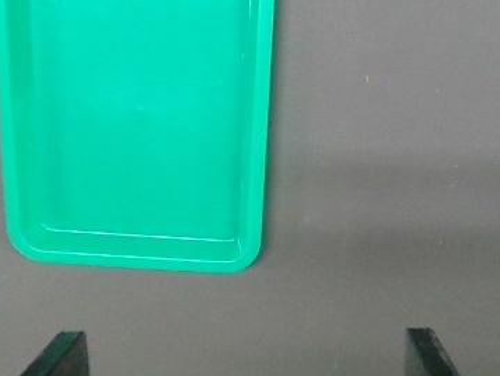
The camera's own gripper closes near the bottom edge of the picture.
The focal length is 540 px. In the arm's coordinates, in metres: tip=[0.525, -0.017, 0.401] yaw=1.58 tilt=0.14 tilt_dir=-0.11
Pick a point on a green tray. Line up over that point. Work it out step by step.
Green tray: at (132, 98)
Spot straight below the gripper: (279, 133)
Gap right in the picture ~ -0.148 m
Gap up in the picture ~ 0.038 m
Picture right, in the arm's axes = (cos(yaw), sin(yaw)) = (cos(1.58), sin(1.58)) = (-0.009, 1.000)
Picture up, in the arm's axes = (-sin(yaw), cos(yaw)) = (-1.000, -0.009)
Move = gap right * picture right + gap up * picture up = -0.148 * (-0.009, 1.000) + 0.038 * (-1.000, -0.009) = (-0.037, -0.148) m
New position = tip + move = (0.525, -0.017) + (-0.037, -0.148) = (0.488, -0.165) m
Length of the move = sqrt((-0.037)**2 + (-0.148)**2) = 0.153 m
Already lined up (within 0.02 m)? 0.153 >= 0.02, so no
